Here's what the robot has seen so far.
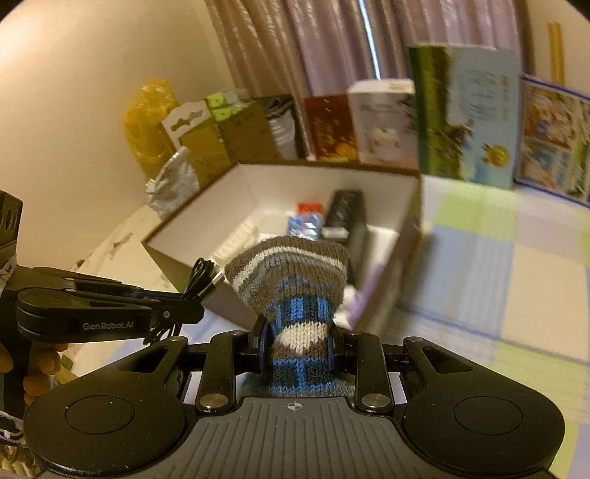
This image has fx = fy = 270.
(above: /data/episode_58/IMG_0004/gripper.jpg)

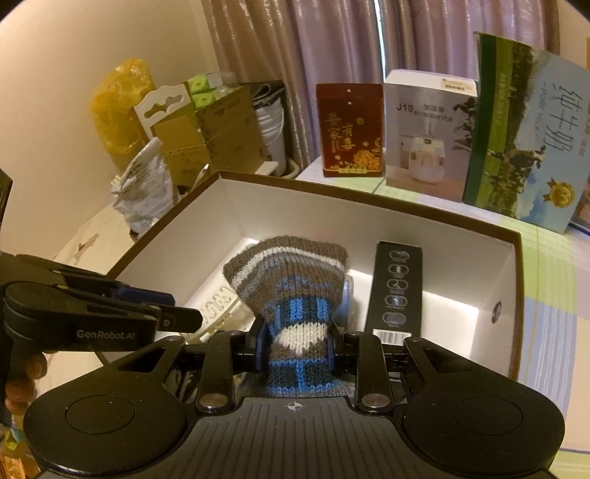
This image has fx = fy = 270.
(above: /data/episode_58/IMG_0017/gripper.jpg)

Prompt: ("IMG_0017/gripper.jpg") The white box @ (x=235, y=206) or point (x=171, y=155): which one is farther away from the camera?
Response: Point (x=171, y=155)

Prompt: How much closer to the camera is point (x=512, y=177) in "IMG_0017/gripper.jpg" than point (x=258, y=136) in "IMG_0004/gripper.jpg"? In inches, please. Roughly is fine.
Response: 39in

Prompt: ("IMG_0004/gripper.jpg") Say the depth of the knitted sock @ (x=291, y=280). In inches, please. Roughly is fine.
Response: About 5in

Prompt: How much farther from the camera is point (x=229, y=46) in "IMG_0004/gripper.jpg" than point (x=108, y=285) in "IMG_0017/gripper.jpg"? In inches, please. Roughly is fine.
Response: 50in

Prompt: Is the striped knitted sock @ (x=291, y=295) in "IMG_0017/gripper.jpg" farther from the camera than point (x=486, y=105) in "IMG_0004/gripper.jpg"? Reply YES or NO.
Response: NO

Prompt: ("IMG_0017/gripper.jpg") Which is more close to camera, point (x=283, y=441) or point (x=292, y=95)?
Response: Point (x=283, y=441)

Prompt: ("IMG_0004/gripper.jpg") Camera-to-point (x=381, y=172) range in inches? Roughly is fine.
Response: About 14in

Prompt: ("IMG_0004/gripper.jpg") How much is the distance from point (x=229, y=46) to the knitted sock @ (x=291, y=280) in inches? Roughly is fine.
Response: About 79in

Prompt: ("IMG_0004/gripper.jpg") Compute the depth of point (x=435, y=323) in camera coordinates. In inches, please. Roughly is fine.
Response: About 12in

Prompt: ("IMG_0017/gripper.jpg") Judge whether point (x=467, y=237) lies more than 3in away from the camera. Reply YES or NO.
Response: YES

